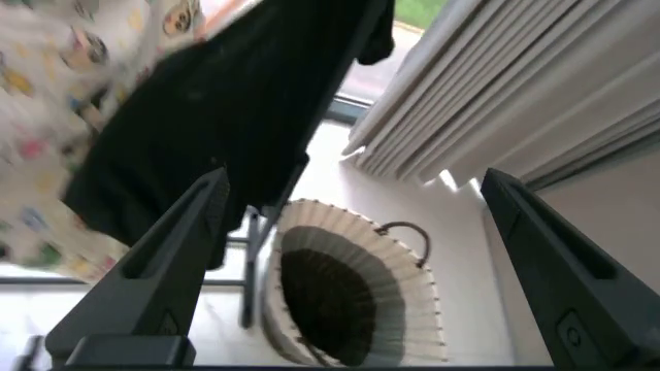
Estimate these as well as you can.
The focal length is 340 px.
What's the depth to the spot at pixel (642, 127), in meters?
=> about 1.18 meters
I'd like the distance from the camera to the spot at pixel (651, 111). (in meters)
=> about 1.16 meters
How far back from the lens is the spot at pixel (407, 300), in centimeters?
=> about 96 centimeters
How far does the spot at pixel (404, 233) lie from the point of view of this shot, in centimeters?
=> about 136 centimeters
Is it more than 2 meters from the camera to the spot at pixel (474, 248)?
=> no
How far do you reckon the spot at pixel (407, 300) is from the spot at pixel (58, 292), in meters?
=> about 1.02 meters
